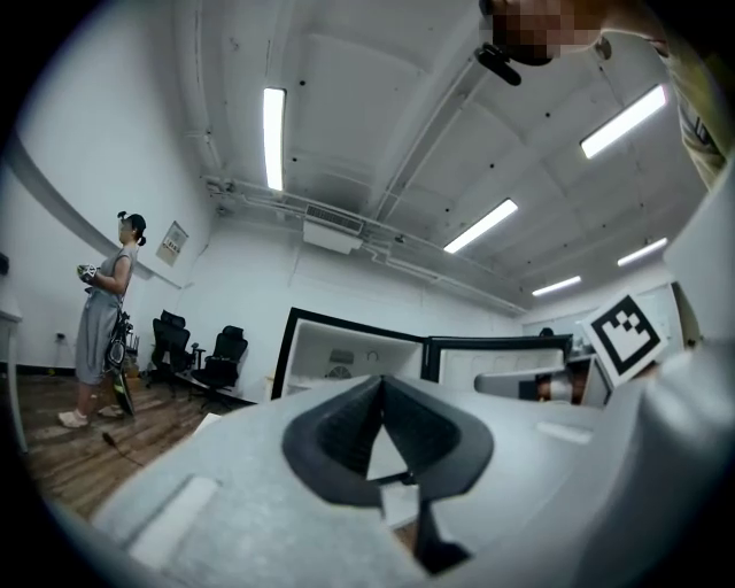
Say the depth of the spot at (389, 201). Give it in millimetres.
roughly 2467 millimetres
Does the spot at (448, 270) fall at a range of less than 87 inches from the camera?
no
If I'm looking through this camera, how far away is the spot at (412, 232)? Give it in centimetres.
roughly 321.8 centimetres
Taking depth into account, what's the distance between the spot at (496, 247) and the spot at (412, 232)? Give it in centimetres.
roughly 185.0 centimetres
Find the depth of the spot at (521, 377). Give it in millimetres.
roughly 124 millimetres
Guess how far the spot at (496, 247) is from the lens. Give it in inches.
roughly 123.2 inches
